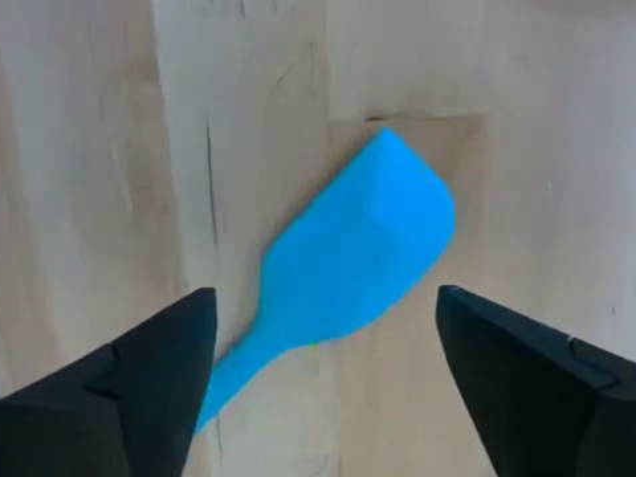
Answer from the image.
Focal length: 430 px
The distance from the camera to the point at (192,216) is 126 millimetres.
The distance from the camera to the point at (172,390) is 74 millimetres.
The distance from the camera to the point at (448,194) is 123 millimetres.
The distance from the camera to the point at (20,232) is 125 millimetres.
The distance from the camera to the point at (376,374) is 141 millimetres.
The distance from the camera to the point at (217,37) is 114 millimetres.
